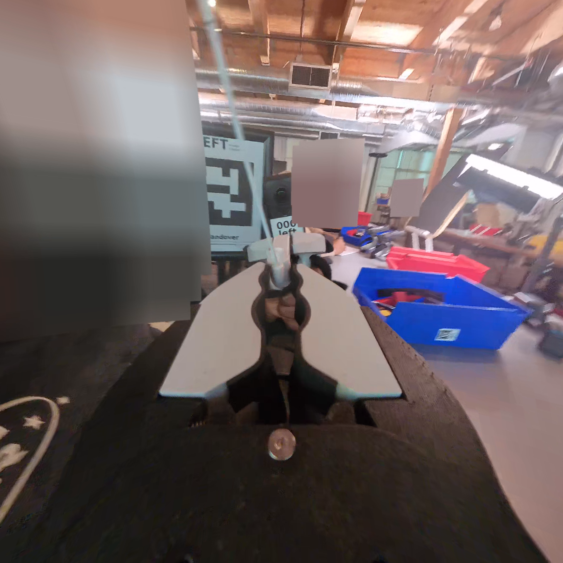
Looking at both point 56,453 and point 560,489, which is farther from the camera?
point 560,489

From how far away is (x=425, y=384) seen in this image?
0.07m

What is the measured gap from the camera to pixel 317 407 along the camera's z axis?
0.07m

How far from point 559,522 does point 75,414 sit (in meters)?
0.48

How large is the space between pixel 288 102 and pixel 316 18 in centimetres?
138.9

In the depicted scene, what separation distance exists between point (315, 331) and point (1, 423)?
24.0cm

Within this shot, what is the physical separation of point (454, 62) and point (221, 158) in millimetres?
5588

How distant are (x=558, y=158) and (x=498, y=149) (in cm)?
550.2

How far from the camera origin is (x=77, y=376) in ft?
0.72

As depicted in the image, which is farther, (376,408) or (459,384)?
(459,384)

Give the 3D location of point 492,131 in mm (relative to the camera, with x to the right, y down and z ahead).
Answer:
(4220, -3006, 4725)

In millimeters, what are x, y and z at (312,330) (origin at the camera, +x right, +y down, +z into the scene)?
(11, 17, 84)

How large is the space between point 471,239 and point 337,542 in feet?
10.28

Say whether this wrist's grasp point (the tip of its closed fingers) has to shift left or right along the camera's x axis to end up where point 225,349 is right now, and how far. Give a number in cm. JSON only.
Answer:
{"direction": "left", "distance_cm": 1.8}

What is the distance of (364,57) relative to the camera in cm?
406.0

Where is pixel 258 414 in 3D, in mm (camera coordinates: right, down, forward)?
(-33, 189, 335)

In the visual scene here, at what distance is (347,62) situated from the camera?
4125 millimetres

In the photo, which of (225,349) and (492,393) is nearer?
(225,349)

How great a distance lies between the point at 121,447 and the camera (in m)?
0.05

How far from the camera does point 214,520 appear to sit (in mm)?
40

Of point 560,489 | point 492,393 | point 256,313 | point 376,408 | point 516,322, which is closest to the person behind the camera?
point 376,408

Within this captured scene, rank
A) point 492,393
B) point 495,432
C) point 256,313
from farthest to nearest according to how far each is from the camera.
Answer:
1. point 492,393
2. point 495,432
3. point 256,313

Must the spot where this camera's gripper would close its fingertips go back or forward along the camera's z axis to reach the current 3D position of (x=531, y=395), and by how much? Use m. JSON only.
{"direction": "forward", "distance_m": 0.257}

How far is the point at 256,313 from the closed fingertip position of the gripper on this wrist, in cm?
5.6

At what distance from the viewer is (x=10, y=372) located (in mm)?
181

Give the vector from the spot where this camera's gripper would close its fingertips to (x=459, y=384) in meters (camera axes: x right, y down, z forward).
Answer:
(0.309, 0.187, 0.265)

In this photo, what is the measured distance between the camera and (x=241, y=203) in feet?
1.95
